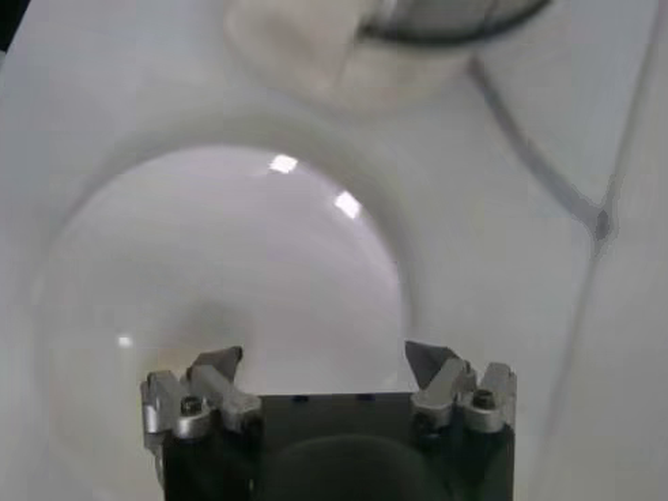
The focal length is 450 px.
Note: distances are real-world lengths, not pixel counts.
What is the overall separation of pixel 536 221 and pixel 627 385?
204mm

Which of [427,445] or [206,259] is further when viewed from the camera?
[206,259]

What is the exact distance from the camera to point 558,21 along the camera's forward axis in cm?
50.0

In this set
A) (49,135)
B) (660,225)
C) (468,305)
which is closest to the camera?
(49,135)

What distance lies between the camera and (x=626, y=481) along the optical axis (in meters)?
0.48

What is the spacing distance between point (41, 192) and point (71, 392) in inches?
6.67

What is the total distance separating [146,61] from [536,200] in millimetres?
406

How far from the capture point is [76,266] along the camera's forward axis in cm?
35.4

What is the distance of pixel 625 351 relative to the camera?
49.0cm

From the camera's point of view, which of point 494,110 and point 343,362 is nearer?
point 343,362

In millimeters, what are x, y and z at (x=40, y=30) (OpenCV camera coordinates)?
(-254, -190, 376)

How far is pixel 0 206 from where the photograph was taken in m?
0.36

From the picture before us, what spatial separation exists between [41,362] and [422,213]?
1.184 feet

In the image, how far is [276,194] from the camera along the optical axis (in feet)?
1.31

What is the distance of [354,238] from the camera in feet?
1.35

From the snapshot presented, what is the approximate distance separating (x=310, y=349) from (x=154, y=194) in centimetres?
19.3

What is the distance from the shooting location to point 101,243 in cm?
36.0

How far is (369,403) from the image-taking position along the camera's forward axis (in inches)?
6.41

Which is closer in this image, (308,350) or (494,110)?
(308,350)

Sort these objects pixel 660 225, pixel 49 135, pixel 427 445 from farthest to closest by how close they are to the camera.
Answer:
pixel 660 225 → pixel 49 135 → pixel 427 445

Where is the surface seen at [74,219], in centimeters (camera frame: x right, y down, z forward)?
(-20.7, -2.4, 34.7)

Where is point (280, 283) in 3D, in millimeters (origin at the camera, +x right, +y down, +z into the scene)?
(-49, 30, 407)

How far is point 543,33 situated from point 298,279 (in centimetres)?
37.7
